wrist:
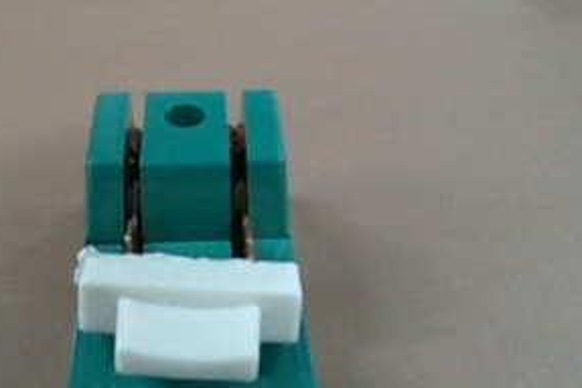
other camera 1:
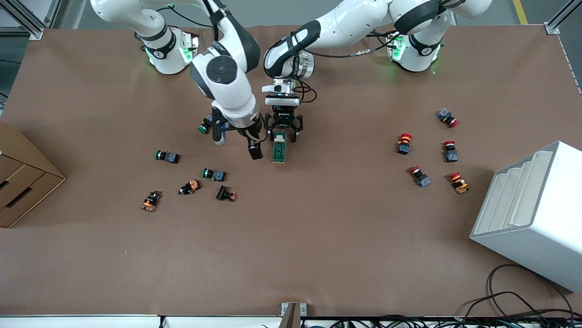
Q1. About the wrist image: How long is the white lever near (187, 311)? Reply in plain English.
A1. My estimate is 3.7 centimetres.

